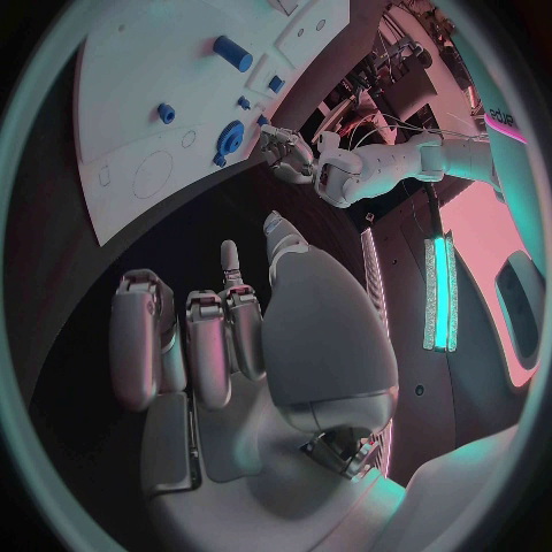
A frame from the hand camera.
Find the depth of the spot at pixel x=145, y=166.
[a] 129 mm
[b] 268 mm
[a]

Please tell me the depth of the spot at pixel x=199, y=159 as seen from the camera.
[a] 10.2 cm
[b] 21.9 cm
[b]

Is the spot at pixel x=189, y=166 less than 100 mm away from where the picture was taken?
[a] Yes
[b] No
[b]

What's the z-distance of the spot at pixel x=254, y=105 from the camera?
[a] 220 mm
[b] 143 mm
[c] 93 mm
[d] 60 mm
[a]

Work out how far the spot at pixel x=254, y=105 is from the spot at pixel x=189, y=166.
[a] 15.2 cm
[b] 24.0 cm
[a]

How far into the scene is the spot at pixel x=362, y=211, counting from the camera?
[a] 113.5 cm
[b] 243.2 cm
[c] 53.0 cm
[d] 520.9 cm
[b]

